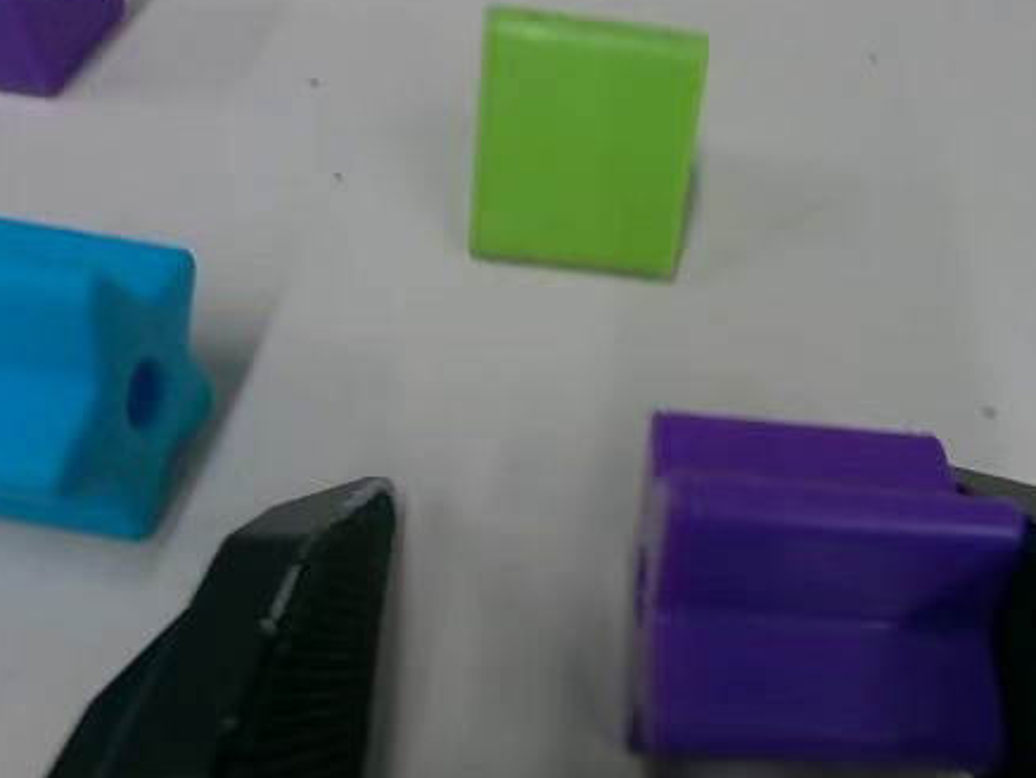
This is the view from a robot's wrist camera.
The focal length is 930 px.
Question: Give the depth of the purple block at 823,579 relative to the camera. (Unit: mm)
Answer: 80 millimeters

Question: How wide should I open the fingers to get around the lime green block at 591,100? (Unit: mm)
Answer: 29 millimeters

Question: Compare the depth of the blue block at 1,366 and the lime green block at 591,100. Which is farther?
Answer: the lime green block

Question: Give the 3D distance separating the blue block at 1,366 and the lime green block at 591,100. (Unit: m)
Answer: 0.078 meters

